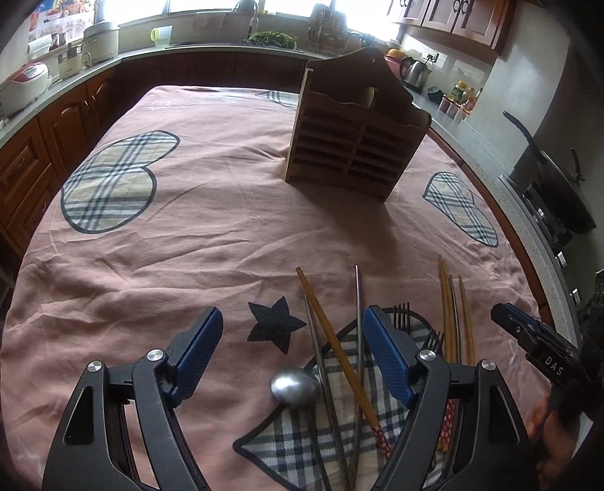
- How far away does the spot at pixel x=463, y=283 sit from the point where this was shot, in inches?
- approximately 9.4 inches
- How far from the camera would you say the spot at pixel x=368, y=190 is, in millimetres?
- approximately 289 millimetres
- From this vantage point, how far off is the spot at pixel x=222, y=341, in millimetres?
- approximately 154 millimetres
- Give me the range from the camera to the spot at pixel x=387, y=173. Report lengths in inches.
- approximately 10.5 inches
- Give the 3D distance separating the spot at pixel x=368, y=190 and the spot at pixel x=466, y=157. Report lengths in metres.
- approximately 0.474 metres
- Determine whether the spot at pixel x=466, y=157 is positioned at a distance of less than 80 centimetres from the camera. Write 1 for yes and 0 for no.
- 1
